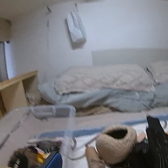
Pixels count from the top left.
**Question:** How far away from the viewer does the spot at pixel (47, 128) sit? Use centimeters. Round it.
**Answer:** 74 cm

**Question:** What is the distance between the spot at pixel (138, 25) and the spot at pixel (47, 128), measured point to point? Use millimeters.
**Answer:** 1202 mm

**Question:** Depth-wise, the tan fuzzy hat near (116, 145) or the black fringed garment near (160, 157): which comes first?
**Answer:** the black fringed garment

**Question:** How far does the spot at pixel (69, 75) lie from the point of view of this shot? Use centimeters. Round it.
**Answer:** 100 cm

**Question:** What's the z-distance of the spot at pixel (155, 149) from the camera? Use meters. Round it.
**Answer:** 0.31 m

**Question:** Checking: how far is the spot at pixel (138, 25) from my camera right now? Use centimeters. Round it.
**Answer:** 120 cm

